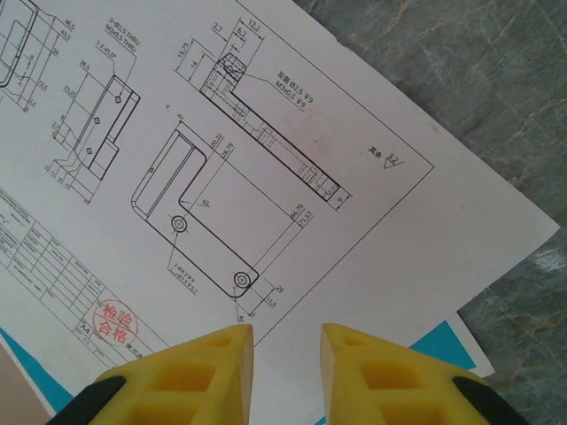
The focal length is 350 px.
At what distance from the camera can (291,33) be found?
0.118 metres

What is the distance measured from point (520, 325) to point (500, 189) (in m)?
0.049

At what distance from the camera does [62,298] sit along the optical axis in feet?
0.582

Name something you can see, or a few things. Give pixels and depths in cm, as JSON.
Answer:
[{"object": "printed sheet", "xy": [267, 177], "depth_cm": 13.3}]

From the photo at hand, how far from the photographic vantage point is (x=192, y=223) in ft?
0.479

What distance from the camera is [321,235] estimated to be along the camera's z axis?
132mm

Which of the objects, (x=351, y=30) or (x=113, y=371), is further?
(x=351, y=30)

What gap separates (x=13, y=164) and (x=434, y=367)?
0.643 feet

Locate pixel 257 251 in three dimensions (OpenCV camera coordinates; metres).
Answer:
(-0.012, 0.017, 0.141)

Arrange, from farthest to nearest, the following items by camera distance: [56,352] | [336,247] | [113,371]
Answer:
1. [56,352]
2. [336,247]
3. [113,371]

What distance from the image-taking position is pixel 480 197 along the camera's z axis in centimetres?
11.4

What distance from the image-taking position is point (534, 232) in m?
0.112

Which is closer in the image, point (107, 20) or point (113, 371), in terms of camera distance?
point (113, 371)

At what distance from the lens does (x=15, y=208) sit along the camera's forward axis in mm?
172

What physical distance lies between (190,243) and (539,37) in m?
0.141

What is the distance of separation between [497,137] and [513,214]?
0.026 metres

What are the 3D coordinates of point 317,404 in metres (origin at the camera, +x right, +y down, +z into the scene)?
(0.013, 0.085, 0.150)

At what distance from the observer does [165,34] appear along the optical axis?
0.428 feet
